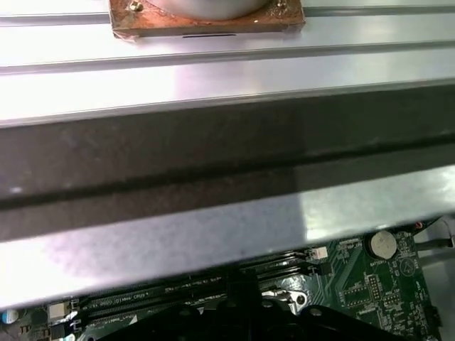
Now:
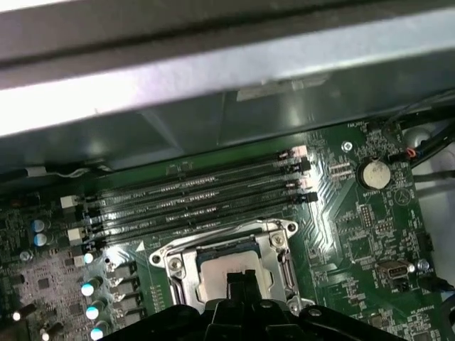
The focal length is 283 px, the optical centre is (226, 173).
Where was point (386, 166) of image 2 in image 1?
[391, 235]
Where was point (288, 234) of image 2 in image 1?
[297, 307]
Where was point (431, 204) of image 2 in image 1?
[431, 274]
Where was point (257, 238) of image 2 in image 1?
hidden
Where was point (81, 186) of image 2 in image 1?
hidden
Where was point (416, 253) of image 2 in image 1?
[425, 329]
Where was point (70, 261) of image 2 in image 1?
[44, 340]
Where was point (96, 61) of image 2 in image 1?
[243, 184]
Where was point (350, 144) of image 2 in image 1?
hidden
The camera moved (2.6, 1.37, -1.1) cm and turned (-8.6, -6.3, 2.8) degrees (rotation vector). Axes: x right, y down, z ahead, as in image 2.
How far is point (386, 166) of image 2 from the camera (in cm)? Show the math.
Same point in image 1: (391, 235)
Lens distortion: small
With the camera's turn undone = (391, 235) rotated by (8.6, 6.3, -2.8) degrees = (434, 185)
Shift in x = 434 - 386 = 48 px
Pixels from centre = 434 - 226 = 208 px
Depth = (focal length * move right - pixels from centre * move ahead) / shift = (283 * 2.6 - 208 * (-1.1)) / 48 = (735.8 - (-228.8)) / 48 = 964.6 / 48 = 20.1 cm
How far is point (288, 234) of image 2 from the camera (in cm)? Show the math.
Same point in image 1: (297, 307)
Lens distortion: small
With the camera's turn undone = (297, 307) rotated by (8.6, 6.3, -2.8) degrees = (331, 257)
Shift in x = 331 - 288 = 43 px
Pixels from centre = 331 - 226 = 105 px
Depth = (focal length * move right - pixels from centre * move ahead) / shift = (283 * 2.6 - 105 * (-1.1)) / 43 = (735.8 - (-115.5)) / 43 = 851.3 / 43 = 19.8 cm
